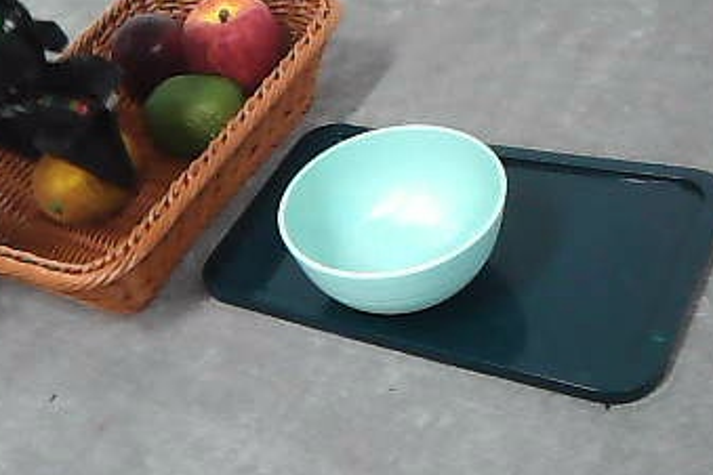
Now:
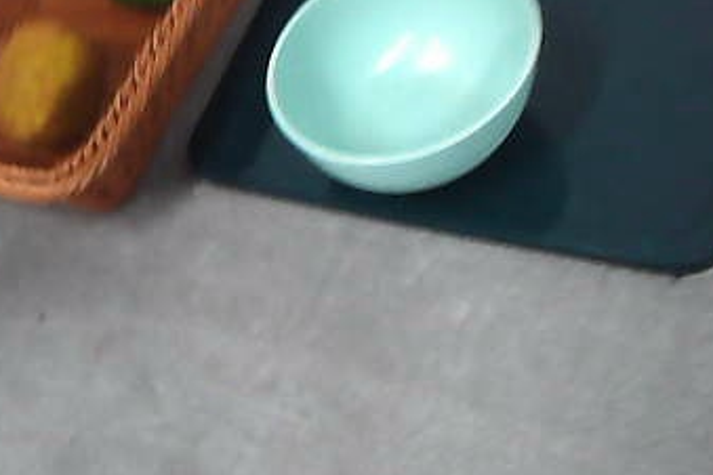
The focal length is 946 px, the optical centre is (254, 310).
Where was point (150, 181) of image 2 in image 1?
[166, 293]
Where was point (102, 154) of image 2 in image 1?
[132, 254]
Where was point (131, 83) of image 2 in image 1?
[165, 203]
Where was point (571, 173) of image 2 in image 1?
[526, 314]
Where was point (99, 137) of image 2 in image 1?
[131, 241]
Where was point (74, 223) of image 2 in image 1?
[95, 323]
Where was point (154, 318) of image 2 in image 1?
[153, 404]
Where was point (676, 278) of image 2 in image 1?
[607, 406]
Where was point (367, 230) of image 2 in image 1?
[349, 346]
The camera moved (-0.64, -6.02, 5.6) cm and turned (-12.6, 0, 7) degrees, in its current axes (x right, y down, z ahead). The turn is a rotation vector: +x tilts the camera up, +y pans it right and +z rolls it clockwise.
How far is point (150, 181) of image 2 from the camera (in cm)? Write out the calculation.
Same point in image 1: (166, 293)
Lens distortion: small
Corrected for the turn = (166, 293) rotated by (12.6, 0, -7) degrees = (149, 93)
Disparity in y = 93 − 181 = -88 px
Pixels from centre = 93 − 310 = -217 px
Depth = (focal length × move down − pixels from centre × move ahead) / disparity = (946 × (-6.02) − (-217) × 5.6) / (-88) = (-5694.92 − (-1215.2)) / (-88) = -4479.72 / (-88) = 50.9 cm
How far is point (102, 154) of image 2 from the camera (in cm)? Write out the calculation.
Same point in image 1: (132, 254)
Lens distortion: small
Corrected for the turn = (132, 254) rotated by (12.6, 0, -7) degrees = (108, 56)
Disparity in y = 56 − 154 = -98 px
Pixels from centre = 56 − 310 = -254 px
Depth = (focal length × move down − pixels from centre × move ahead) / disparity = (946 × (-6.02) − (-254) × 5.6) / (-98) = (-5694.92 − (-1422.4)) / (-98) = -4272.52 / (-98) = 43.6 cm
